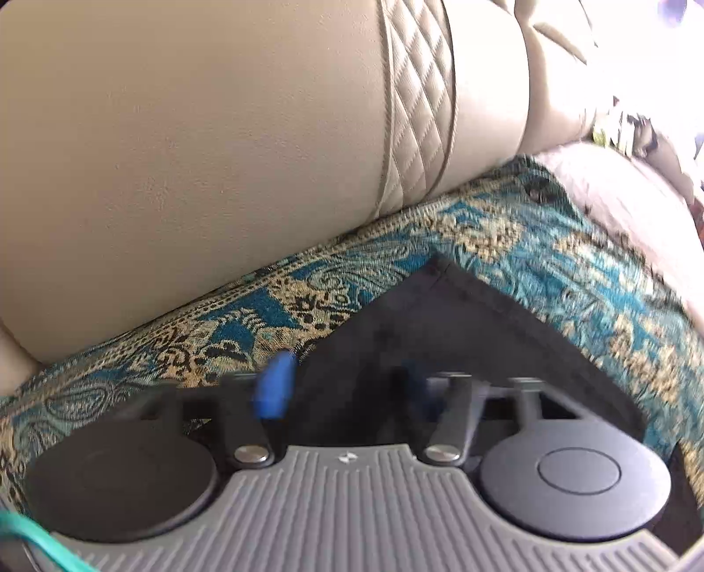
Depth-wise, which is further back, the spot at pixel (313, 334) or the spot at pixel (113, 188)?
the spot at pixel (313, 334)

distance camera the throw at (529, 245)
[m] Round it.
0.27 metres

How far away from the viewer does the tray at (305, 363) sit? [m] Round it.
This photo doesn't show any tray.

